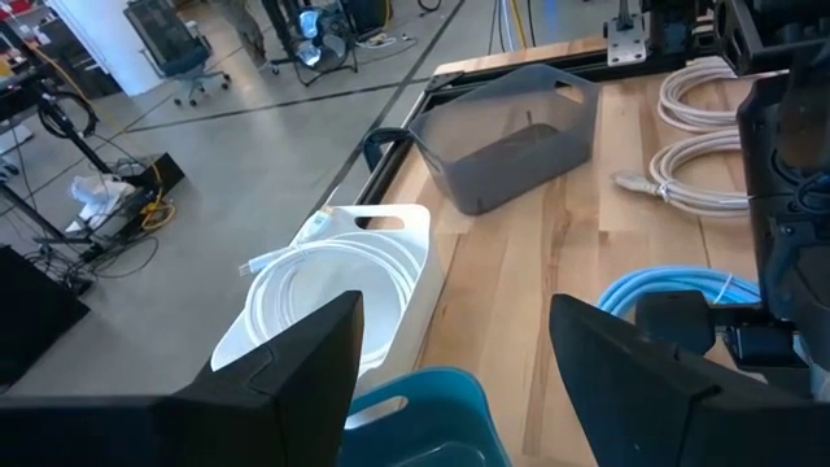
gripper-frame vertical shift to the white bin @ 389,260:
down 0.101 metres
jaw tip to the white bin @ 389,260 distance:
0.294 metres
